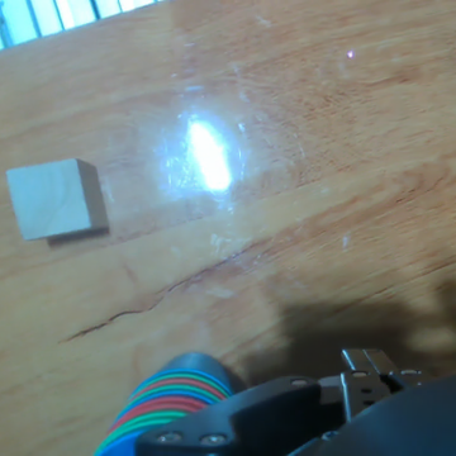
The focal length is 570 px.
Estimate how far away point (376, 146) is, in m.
0.449
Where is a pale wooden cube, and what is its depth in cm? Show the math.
Position in the image: (55, 190)
Endpoints: (51, 162), (63, 235)
Size in the image = sqrt((63 - 51)**2 + (235 - 162)**2) = 74 px
Real size ~ 4.9 cm
Distance = focal length * real size / size in the image = 570 * 4.9 / 74 = 37.7 cm
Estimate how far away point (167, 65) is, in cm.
44.1
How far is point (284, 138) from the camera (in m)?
0.446
